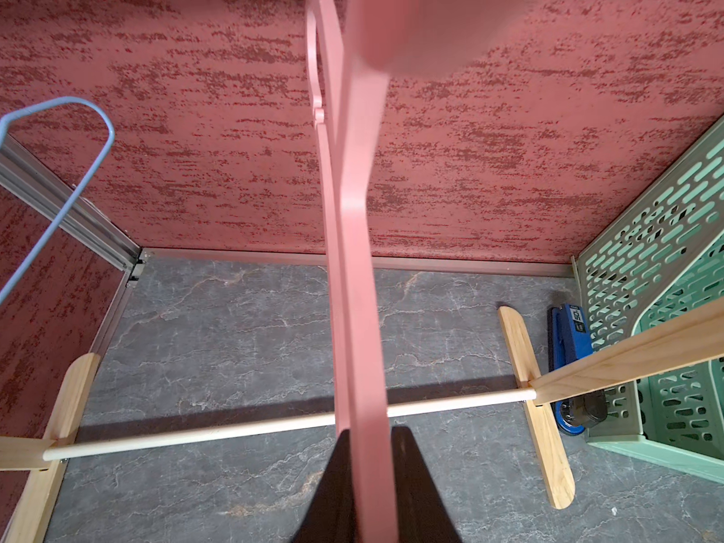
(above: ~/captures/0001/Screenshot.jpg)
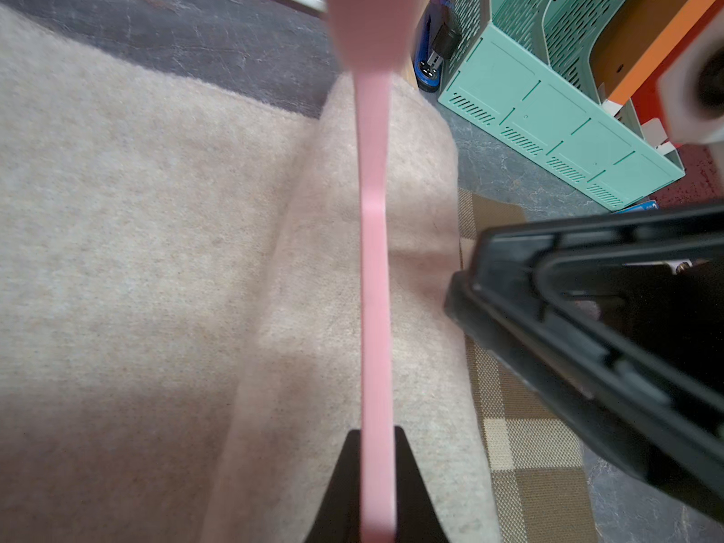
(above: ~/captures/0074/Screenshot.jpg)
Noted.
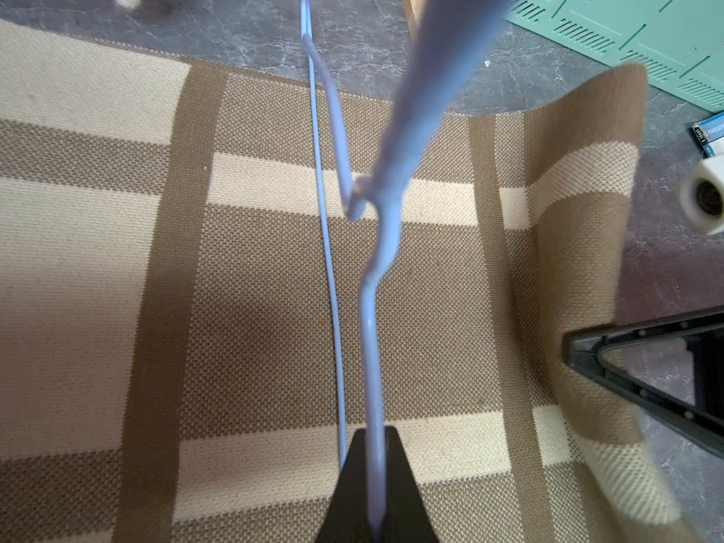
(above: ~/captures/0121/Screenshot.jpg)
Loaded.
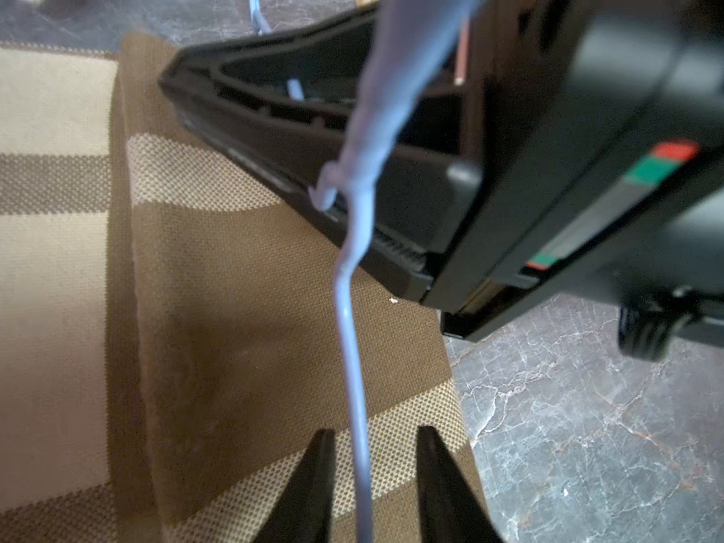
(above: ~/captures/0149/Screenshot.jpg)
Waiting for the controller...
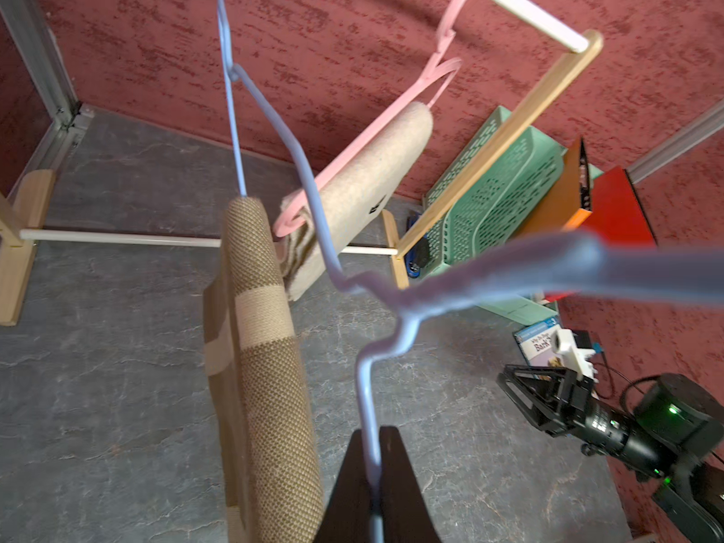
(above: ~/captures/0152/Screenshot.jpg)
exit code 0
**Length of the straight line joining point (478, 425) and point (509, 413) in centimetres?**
Best guess: 9.3 centimeters.

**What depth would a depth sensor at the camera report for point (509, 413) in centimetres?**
The camera is 62.6 centimeters from point (509, 413).

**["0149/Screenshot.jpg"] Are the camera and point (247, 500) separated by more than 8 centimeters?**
Yes.

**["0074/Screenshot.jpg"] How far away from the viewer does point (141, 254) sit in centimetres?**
15.8 centimeters from the camera.

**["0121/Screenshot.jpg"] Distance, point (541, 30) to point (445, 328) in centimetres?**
About 29.8 centimeters.

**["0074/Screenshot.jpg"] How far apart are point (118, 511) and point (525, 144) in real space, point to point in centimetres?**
47.2 centimeters

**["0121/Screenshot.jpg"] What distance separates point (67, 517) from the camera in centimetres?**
I'd say 13.2 centimeters.

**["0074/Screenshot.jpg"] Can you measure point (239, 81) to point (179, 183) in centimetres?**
Somewhere around 13.0 centimeters.

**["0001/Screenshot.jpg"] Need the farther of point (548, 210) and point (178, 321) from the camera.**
I think point (178, 321).

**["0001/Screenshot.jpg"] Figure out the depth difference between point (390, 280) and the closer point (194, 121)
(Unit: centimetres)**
Depth difference is 14.8 centimeters.

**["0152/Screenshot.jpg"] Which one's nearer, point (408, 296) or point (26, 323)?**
Point (408, 296) is closer to the camera.

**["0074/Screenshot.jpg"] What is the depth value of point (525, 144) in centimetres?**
Maybe 38.6 centimeters.

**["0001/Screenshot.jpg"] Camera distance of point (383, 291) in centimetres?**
I'd say 46.5 centimeters.

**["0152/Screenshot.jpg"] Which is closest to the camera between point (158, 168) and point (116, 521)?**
point (116, 521)

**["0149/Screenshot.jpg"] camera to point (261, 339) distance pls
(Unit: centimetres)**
Estimated at 15.6 centimeters.

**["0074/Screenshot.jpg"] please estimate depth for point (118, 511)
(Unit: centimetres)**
12.2 centimeters or so.

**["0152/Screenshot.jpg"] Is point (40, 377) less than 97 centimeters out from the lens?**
Yes.

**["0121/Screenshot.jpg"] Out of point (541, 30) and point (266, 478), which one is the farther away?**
Point (541, 30) lies farther out.

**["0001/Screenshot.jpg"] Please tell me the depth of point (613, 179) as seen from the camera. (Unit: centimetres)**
About 34.1 centimeters.

